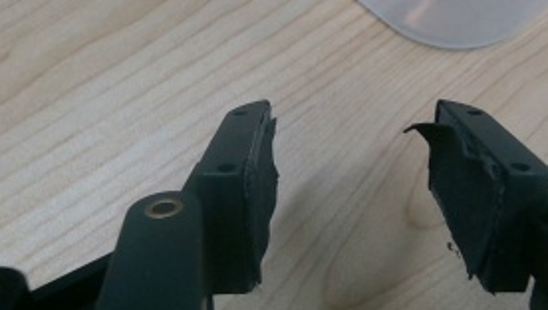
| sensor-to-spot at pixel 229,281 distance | 0.083 meters |
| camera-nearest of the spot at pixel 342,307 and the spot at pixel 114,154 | the spot at pixel 342,307 |
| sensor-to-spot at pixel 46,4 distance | 0.160 meters |
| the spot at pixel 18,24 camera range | 0.157 meters |
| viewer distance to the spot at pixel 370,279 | 0.110 meters |
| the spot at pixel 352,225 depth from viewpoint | 0.116 meters |
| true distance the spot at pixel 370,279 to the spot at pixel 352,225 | 0.015 meters |
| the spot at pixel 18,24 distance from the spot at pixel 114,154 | 0.064 meters |
